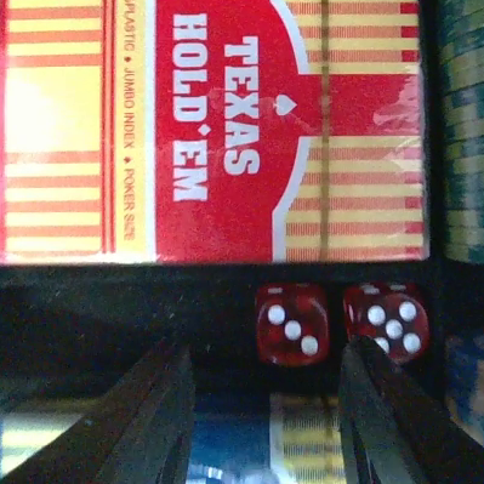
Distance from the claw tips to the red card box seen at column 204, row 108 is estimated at 0.053m.
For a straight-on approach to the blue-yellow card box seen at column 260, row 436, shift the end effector 0.001m left and 0.016m down.
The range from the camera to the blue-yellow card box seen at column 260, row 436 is 0.098m.
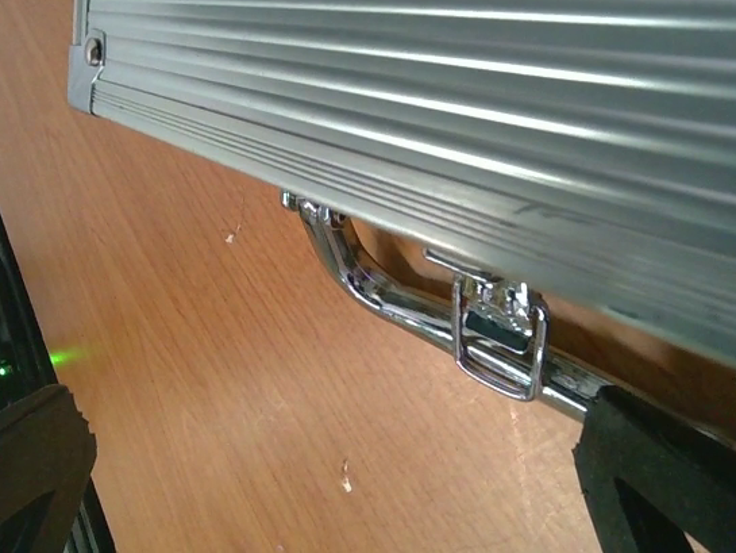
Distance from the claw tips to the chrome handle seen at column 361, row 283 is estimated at 0.047m.
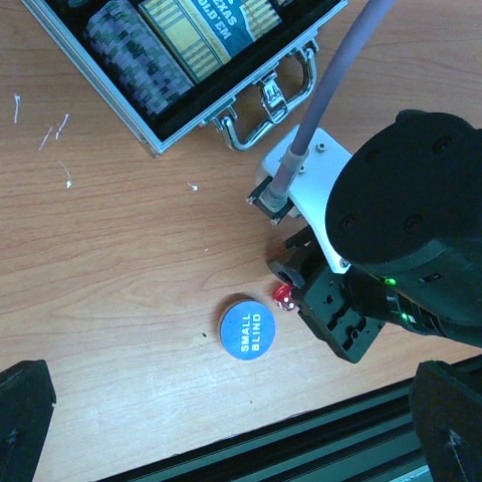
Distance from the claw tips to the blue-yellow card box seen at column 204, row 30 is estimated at 0.267m.
